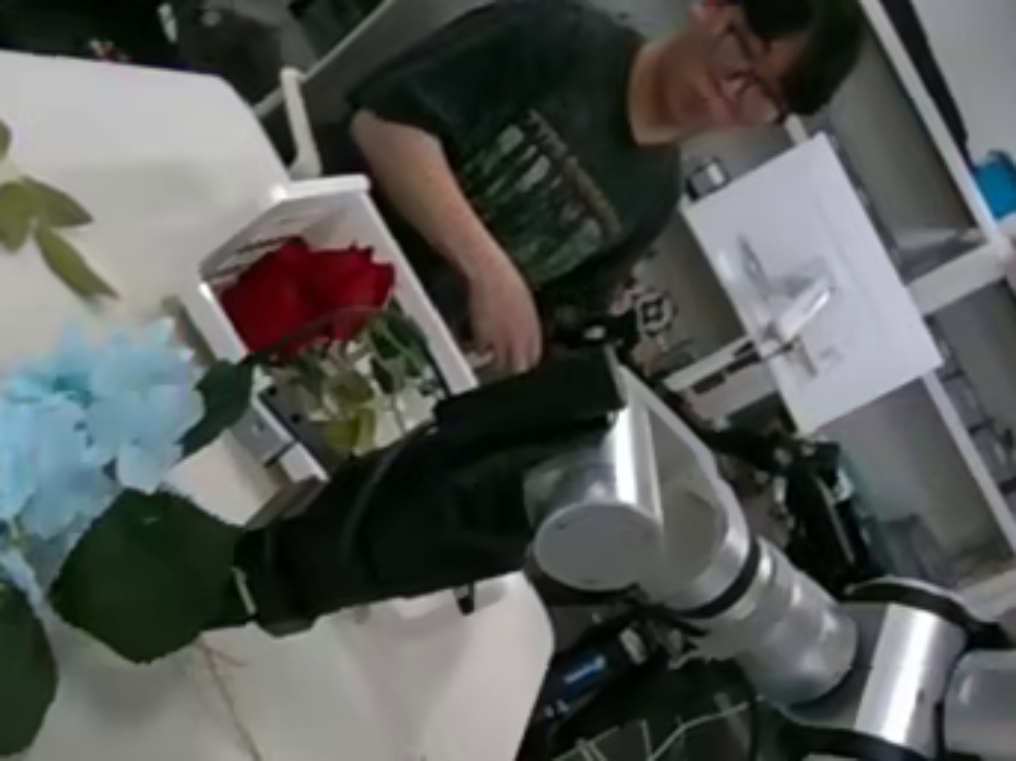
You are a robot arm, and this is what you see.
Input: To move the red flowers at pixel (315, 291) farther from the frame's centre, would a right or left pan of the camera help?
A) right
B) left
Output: A
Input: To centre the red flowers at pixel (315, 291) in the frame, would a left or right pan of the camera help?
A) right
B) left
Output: B
